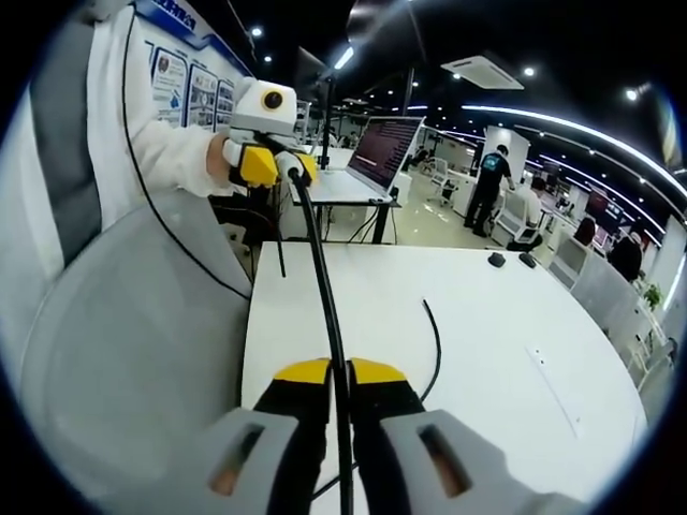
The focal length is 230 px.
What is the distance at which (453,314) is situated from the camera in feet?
1.477

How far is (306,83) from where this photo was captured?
43.50 inches

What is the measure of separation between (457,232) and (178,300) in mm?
3493

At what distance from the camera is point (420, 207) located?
384.4 centimetres

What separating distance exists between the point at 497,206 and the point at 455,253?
320.2 cm

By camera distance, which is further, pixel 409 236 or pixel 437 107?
pixel 437 107

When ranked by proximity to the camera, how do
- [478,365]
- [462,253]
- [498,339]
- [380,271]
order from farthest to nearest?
[462,253] > [380,271] > [498,339] > [478,365]

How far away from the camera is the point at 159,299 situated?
0.675 ft

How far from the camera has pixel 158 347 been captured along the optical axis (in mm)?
179

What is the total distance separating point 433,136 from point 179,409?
6331mm

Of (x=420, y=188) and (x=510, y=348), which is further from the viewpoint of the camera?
(x=420, y=188)

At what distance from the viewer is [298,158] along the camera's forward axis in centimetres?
18.0

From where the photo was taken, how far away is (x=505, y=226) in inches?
87.02

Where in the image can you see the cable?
[323,278]

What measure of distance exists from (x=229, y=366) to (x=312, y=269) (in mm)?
293

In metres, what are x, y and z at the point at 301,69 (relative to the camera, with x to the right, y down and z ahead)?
(-0.259, -1.151, 1.001)

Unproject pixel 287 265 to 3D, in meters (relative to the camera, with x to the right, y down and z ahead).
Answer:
(-0.134, 0.018, 0.524)

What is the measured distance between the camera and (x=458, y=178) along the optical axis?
382.4cm
